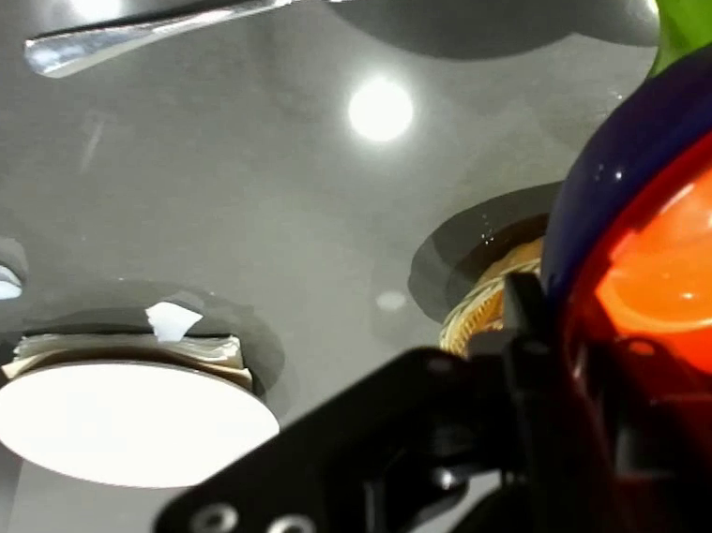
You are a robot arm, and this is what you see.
What's the distance from my viewpoint to point [182, 73]?
approx. 328mm

How much more distant than point [481, 288] is point [22, 420]?
approx. 141mm

how far apart point [22, 420] and point [446, 482]
approx. 479mm

Is point [467, 170] nearer the camera than point [674, 187] is? Reply YES or NO.
NO

Estimate the distance from the camera to point [289, 259].
approx. 432mm

Check whether the distance from the camera to point [446, 482] is below 300mm. Reply YES or NO.
YES

What's the spatial distance between point [467, 170] and point [289, 259]?
approx. 128mm

